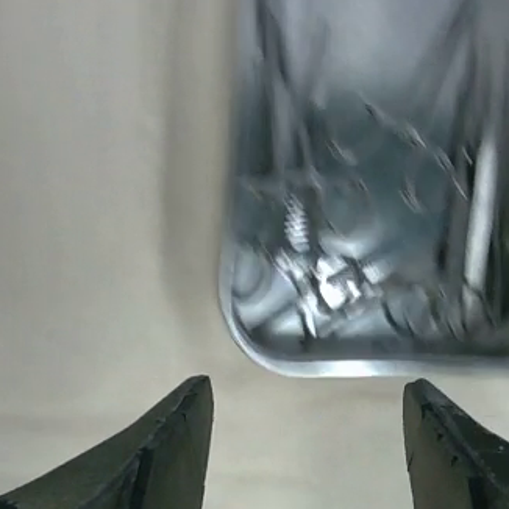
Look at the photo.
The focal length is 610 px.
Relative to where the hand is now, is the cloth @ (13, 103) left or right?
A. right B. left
B. left
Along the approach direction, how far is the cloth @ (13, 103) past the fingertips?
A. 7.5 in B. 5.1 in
B. 5.1 in
